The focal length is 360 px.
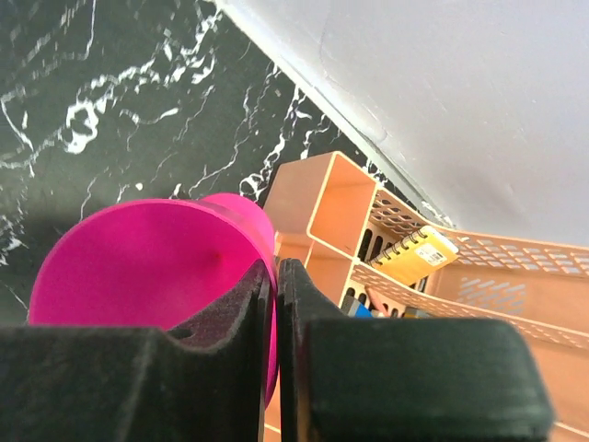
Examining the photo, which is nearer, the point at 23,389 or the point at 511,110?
the point at 23,389

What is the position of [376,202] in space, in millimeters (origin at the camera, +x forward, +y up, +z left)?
(402, 25, -91)

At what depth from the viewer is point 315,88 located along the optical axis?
1.411ft

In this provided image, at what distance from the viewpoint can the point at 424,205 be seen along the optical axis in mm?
564

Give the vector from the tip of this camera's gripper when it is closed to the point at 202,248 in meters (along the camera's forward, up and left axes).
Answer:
(0.038, 0.004, 0.040)

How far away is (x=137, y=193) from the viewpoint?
0.310 metres

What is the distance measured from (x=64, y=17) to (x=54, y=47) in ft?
0.084

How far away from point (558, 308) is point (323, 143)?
33.6 cm

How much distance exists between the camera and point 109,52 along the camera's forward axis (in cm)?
29.6

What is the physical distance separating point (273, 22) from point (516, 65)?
0.240m

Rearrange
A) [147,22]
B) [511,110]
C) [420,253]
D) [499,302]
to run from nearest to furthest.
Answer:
[147,22]
[511,110]
[420,253]
[499,302]

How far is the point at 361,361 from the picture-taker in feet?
0.112

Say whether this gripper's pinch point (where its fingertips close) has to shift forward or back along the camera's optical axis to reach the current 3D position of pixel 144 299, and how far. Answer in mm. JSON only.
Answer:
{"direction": "forward", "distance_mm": 23}

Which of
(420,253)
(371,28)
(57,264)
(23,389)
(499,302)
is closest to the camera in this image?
(23,389)

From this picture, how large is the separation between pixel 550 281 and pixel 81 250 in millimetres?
494

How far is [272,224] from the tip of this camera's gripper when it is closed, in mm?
209

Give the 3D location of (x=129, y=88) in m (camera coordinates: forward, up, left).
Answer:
(0.305, 0.115, 0.141)

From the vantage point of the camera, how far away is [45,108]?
27.0 centimetres

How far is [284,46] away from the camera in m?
0.394

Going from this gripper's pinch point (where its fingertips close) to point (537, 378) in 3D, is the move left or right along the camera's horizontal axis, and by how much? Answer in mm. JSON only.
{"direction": "right", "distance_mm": 30}

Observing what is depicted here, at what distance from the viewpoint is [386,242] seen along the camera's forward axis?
488 millimetres

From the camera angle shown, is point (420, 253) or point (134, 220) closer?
point (134, 220)

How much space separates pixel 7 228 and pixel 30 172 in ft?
0.143

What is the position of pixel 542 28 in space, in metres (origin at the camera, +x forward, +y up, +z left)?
(0.291, 0.160, -0.201)

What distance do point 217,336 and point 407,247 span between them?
388 mm

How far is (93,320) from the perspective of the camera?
0.474 feet

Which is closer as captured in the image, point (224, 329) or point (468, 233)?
point (224, 329)
